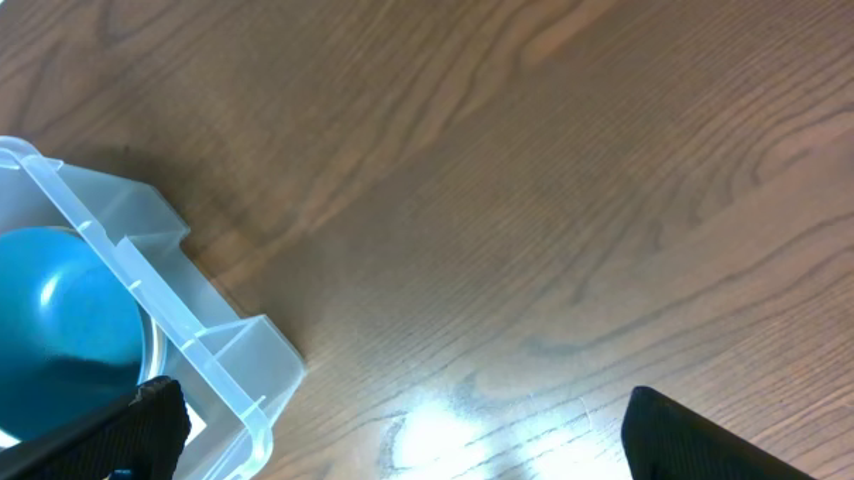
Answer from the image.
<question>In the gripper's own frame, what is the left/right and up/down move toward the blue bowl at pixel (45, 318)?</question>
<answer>left: 31.7 centimetres, down: 15.1 centimetres</answer>
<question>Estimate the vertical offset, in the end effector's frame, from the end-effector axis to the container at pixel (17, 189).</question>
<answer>down: 2.3 centimetres</answer>
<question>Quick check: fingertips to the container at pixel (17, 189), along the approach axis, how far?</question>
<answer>24.1 centimetres</answer>
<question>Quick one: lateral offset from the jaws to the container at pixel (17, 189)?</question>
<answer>left: 27.6 centimetres</answer>
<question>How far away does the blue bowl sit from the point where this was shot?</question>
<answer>40.5 centimetres</answer>
